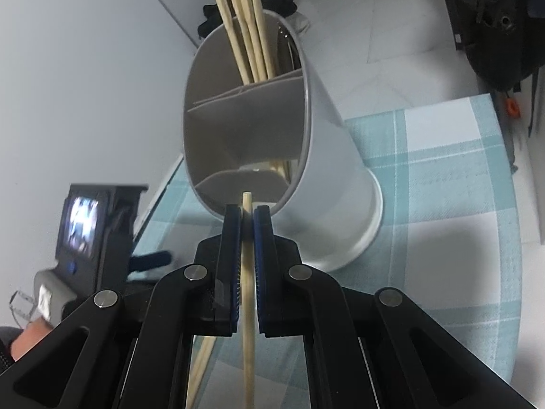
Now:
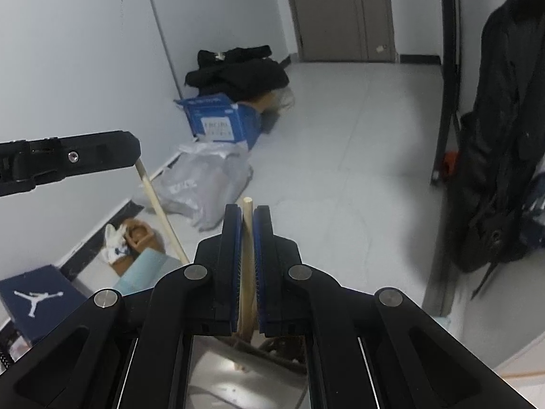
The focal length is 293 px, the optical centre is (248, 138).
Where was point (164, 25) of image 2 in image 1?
out of view
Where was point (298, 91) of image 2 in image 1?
[310, 14]
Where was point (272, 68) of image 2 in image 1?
out of view
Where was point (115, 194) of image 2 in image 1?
[167, 155]
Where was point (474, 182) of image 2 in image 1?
out of view
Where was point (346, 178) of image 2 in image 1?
[377, 68]
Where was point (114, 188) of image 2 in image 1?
[165, 150]
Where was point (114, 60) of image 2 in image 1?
[127, 36]
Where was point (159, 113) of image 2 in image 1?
[186, 69]
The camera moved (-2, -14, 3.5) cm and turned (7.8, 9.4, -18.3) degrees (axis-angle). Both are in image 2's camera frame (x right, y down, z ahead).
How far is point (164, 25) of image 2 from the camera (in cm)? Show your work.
In image 1: out of view, so can't triangulate
Depth by eye ≈ 122.8 cm
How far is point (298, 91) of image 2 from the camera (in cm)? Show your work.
In image 1: (310, 14)
Lens distortion: too large to triangulate
Depth by eye ≈ 193.6 cm
